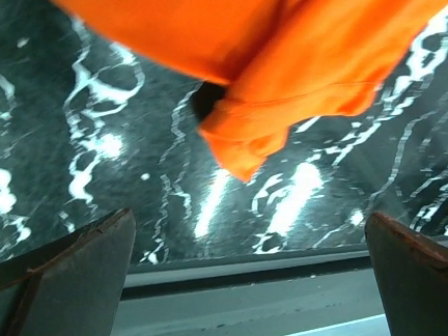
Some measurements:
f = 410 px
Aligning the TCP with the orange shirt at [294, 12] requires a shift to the right.
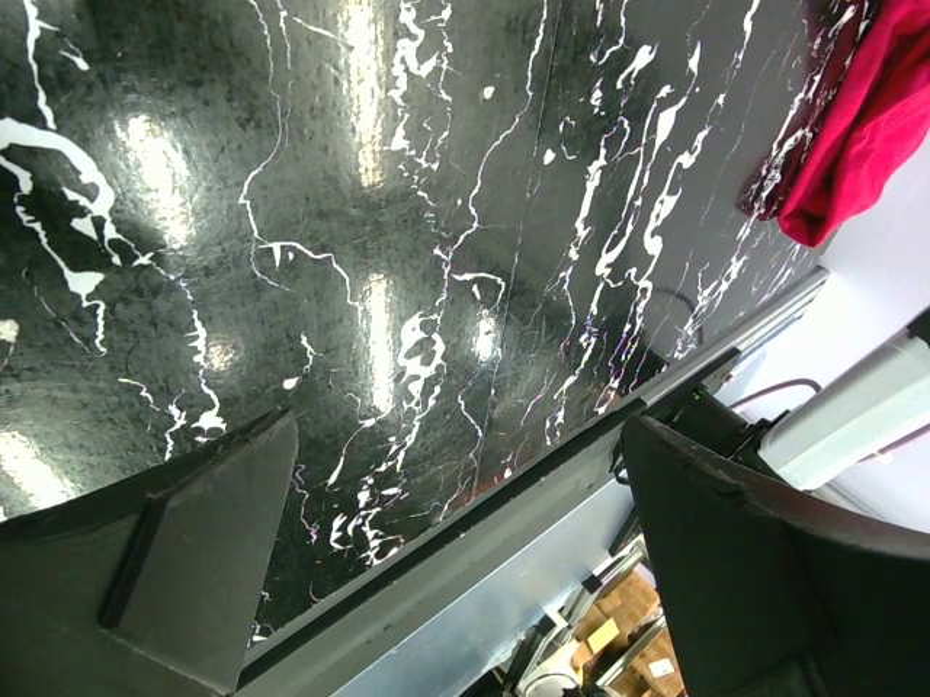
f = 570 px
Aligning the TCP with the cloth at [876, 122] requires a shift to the right.
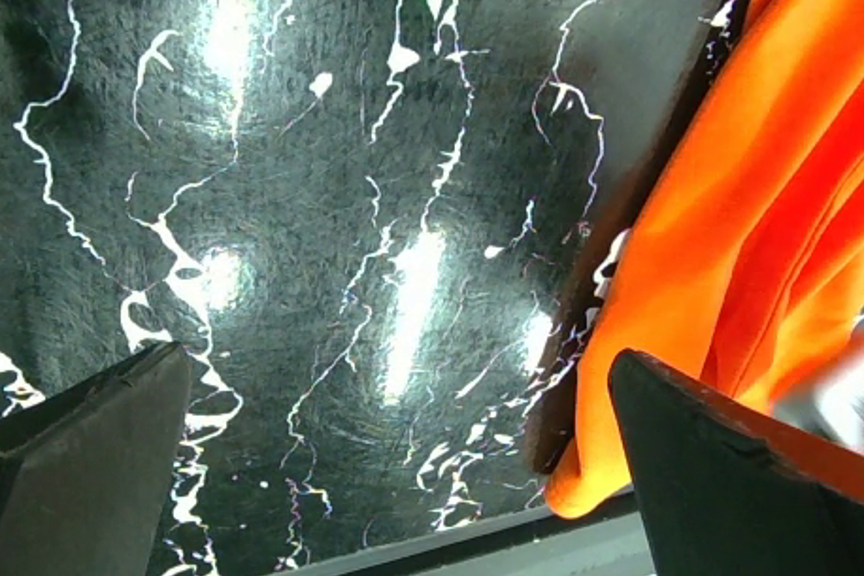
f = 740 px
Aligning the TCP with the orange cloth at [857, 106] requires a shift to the right.
